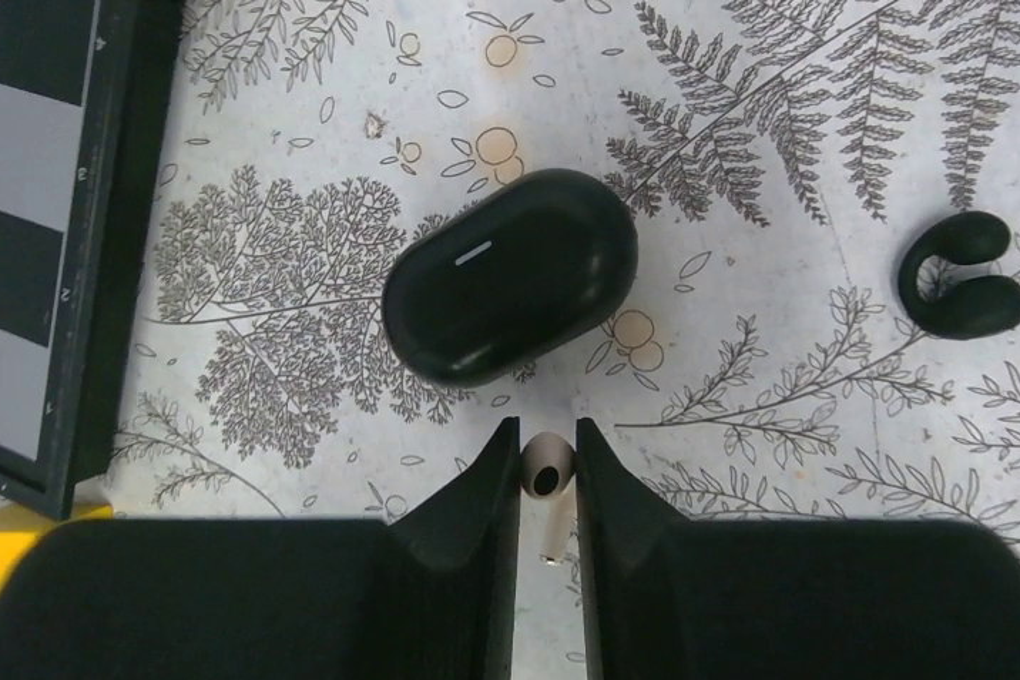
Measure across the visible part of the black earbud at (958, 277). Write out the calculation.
Actual span ≈ 2.6 cm
Endpoints: (944, 220), (973, 338)
Span in pixels = √((973 − 944)² + (338 − 220)²) = 122 px
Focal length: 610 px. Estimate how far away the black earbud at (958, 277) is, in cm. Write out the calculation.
Distance = focal length × actual span / span in pixels = 610 × 2.6 / 122 = 13.0 cm
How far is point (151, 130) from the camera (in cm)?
18.1
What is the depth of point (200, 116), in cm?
18.4
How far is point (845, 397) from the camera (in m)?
0.144
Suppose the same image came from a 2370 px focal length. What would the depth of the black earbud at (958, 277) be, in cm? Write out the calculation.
Distance = focal length × actual span / span in pixels = 2370 × 2.6 / 122 = 50.5 cm
